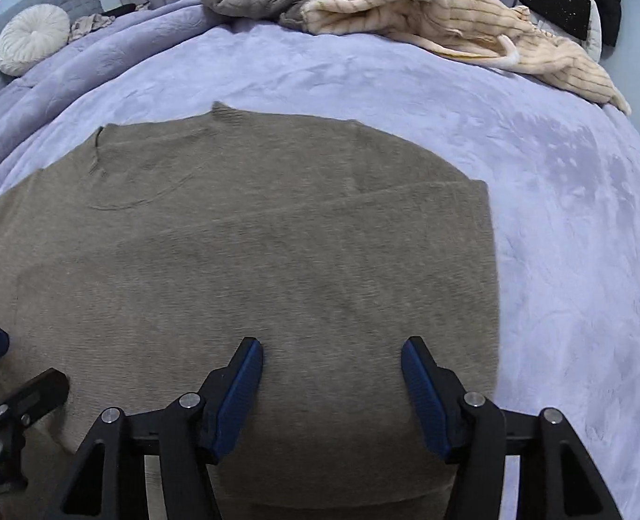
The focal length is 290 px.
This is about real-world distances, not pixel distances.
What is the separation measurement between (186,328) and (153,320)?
2.0cm

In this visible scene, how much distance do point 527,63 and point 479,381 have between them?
17.41 inches

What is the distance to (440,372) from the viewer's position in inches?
3.26

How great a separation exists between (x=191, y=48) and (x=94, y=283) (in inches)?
14.17

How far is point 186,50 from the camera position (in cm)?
29.7

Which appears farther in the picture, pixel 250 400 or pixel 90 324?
pixel 90 324

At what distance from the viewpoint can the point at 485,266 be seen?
4.78 inches

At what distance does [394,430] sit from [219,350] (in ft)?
0.255

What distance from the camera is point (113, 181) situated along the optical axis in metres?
0.167

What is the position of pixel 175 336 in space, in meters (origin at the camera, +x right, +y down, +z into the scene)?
(-0.065, 0.033, 0.115)

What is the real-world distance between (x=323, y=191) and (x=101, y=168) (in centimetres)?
18.6

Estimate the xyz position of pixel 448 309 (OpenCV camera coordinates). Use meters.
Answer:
(0.055, 0.021, 0.114)

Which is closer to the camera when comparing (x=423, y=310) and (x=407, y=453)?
(x=407, y=453)

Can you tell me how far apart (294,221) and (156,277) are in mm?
76

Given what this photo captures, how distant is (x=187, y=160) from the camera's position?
6.66 inches

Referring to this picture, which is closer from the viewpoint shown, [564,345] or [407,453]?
[407,453]

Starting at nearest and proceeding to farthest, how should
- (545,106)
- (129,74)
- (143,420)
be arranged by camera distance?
(143,420) → (545,106) → (129,74)

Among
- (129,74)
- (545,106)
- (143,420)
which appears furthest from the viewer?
(129,74)

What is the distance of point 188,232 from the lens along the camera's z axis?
140 millimetres

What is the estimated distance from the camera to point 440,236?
0.420 ft

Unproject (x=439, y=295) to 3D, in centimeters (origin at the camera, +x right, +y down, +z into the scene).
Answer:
(5.2, 1.5, 11.7)

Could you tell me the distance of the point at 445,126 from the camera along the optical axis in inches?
7.00

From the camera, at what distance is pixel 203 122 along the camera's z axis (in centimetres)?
18.7
